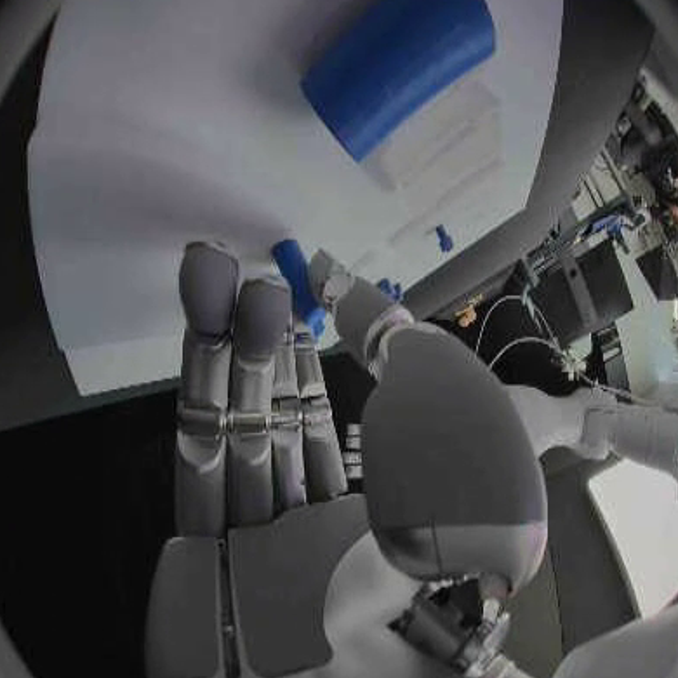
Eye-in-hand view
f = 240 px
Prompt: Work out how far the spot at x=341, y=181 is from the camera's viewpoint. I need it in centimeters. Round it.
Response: roughly 12 cm

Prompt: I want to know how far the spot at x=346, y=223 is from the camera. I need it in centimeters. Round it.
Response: roughly 15 cm

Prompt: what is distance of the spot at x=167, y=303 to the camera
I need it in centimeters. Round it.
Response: roughly 12 cm

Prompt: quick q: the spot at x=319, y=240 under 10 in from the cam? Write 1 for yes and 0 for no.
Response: 1

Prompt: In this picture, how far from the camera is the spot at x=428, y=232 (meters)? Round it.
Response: roughly 0.20 m

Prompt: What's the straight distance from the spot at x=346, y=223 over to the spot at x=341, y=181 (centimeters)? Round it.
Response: roughly 4 cm

